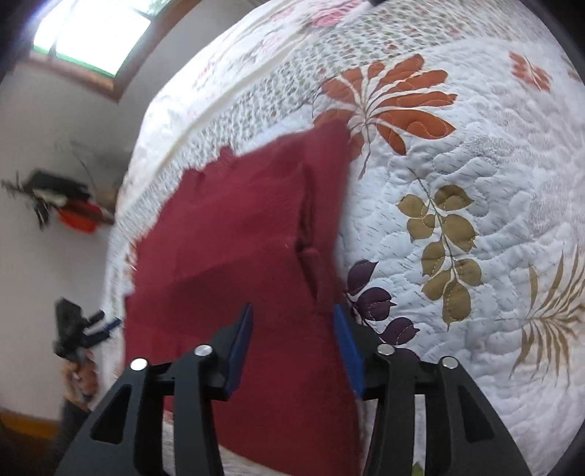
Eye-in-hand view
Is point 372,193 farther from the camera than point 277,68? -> No.
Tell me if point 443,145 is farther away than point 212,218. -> No.
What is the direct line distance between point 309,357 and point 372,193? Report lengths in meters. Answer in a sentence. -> A straight line from point 309,357 to point 372,193 would be 0.14 m long.
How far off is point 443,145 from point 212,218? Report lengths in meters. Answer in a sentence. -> distance from point 212,218 to point 443,145 is roughly 0.26 m
